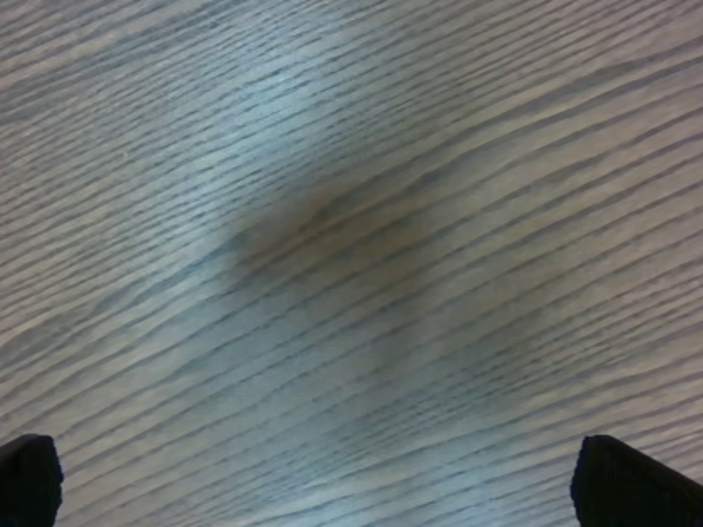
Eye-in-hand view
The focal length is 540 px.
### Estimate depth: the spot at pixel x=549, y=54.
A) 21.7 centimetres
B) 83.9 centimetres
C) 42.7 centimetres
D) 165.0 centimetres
A) 21.7 centimetres

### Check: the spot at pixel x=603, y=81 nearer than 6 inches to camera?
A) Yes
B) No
B) No

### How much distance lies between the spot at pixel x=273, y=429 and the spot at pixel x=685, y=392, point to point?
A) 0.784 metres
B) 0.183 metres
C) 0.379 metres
B) 0.183 metres

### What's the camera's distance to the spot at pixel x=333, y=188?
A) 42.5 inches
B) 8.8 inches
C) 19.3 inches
B) 8.8 inches

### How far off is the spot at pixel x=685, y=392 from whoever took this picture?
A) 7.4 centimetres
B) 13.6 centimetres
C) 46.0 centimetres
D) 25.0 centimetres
D) 25.0 centimetres

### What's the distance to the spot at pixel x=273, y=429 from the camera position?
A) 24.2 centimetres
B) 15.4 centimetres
A) 24.2 centimetres

